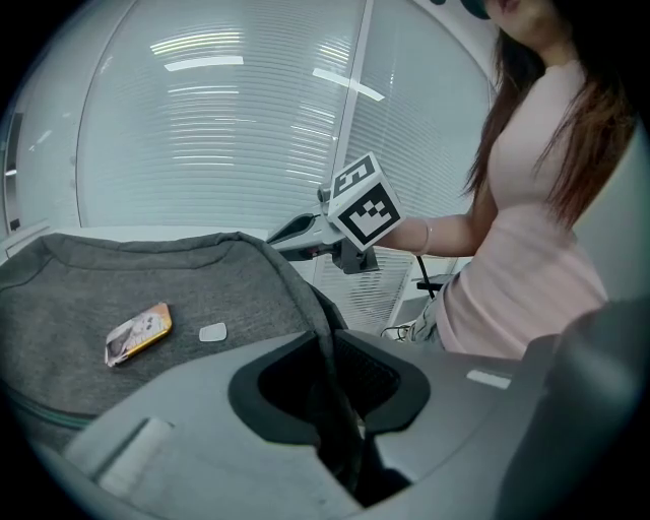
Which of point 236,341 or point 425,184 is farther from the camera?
point 425,184

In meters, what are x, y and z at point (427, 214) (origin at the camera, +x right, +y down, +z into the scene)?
(0.539, -0.226, 0.705)

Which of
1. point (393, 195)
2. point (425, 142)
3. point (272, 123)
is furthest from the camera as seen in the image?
point (425, 142)

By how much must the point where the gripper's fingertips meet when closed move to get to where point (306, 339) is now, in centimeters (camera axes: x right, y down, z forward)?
(-2.0, 0.1, -1.7)

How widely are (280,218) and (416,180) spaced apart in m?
0.630

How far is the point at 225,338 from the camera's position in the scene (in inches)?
3.93

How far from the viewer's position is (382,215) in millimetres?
146

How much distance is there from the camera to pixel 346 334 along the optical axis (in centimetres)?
9.7

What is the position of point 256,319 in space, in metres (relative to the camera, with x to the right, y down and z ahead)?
(-0.058, 0.052, 0.117)

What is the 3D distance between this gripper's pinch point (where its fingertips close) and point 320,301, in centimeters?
2.5

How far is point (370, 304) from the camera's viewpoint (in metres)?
0.776

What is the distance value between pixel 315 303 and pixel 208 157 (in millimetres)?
546

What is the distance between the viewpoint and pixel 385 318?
878 mm

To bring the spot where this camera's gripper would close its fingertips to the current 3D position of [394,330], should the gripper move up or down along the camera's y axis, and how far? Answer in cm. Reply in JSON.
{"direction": "down", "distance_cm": 40.7}

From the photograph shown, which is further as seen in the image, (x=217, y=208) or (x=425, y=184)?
(x=425, y=184)

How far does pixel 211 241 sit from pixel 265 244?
0.306 ft

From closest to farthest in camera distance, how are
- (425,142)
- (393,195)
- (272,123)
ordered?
1. (393,195)
2. (272,123)
3. (425,142)

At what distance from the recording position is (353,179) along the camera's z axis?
0.483ft

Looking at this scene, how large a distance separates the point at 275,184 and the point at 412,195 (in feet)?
1.968

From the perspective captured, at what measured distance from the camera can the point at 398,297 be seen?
0.779 m

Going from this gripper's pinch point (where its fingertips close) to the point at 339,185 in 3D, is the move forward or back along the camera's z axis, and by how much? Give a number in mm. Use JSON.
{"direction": "forward", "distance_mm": 52}

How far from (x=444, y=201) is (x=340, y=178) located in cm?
88.2

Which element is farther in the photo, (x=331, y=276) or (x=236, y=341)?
(x=331, y=276)

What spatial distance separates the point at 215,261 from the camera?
17.1cm

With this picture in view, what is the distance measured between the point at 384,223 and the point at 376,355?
0.413 ft

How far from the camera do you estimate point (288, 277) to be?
0.134 metres

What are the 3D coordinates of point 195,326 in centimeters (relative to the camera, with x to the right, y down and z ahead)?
(-10.9, 5.8, 9.9)
